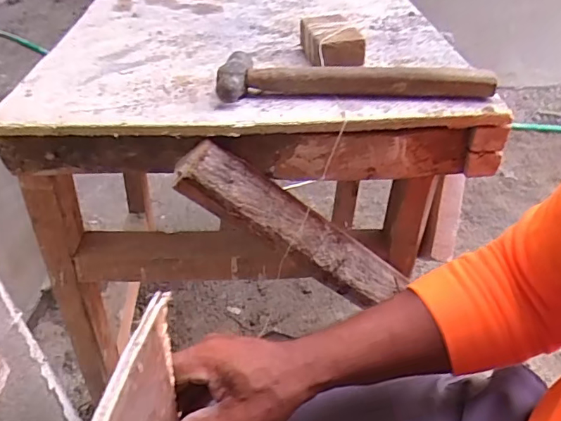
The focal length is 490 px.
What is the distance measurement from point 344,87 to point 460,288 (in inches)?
8.55

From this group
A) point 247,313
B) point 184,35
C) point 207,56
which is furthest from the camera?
point 247,313

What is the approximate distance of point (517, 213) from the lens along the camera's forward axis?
124.8 cm

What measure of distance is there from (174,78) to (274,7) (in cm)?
29.2

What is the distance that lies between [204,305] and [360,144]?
632 millimetres

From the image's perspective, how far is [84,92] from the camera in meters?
0.512

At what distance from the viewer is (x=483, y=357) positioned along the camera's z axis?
0.415 meters

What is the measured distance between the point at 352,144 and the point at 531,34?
1.291 m

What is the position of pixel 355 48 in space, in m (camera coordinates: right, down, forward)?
(0.081, -0.176, 0.535)

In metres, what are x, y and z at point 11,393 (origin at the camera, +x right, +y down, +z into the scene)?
(-0.167, 0.113, 0.303)

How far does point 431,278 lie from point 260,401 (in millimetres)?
183

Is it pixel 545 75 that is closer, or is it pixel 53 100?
pixel 53 100

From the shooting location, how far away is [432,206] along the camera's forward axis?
56.2 cm

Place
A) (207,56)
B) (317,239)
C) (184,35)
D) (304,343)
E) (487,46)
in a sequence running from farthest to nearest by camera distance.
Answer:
(487,46), (184,35), (207,56), (317,239), (304,343)

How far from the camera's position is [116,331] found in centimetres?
80.1

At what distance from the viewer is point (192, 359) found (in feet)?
1.248

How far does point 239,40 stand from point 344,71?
0.217 m

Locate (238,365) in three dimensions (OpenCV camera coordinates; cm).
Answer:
(-3.2, 11.9, 37.7)

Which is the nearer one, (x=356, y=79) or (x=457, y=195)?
(x=356, y=79)

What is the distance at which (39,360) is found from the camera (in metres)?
0.335

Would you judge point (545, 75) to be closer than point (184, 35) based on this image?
No

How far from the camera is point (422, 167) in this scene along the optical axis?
0.494 metres

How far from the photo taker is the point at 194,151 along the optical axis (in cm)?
46.0
